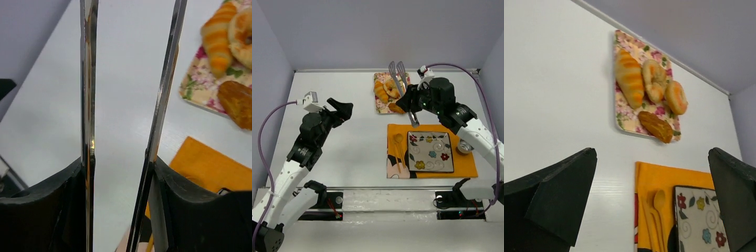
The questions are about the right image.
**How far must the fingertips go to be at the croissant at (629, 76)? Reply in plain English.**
roughly 35.8cm

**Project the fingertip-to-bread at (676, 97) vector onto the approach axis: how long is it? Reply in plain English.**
About 33.4cm, forward only.

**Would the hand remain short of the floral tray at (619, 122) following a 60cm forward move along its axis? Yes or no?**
no

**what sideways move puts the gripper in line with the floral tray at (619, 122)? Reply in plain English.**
Should be 8.6cm left.

